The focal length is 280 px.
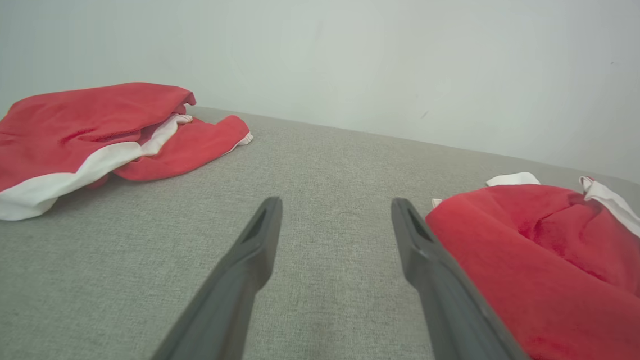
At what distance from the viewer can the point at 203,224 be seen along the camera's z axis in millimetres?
227

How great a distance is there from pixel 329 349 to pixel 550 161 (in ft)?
2.642

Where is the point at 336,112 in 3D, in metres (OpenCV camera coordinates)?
(0.041, -0.157, 0.641)

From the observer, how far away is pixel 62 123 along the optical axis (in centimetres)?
26.9

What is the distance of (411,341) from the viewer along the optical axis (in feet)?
0.556

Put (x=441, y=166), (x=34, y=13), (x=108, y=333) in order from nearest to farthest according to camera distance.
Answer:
(x=108, y=333) → (x=441, y=166) → (x=34, y=13)

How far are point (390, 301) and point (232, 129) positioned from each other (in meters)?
0.264

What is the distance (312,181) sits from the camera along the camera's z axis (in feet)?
0.967

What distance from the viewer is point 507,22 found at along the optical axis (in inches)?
21.35

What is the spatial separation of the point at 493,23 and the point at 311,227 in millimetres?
592

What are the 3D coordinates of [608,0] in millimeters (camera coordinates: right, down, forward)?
(580, -364, 512)

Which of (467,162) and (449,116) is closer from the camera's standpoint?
(467,162)

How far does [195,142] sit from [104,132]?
0.279ft

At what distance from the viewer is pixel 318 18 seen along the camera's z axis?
55.3cm

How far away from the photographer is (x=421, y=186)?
1.038ft

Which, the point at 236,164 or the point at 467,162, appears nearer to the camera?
the point at 236,164

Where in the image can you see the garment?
[529,265]

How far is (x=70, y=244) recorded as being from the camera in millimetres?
198
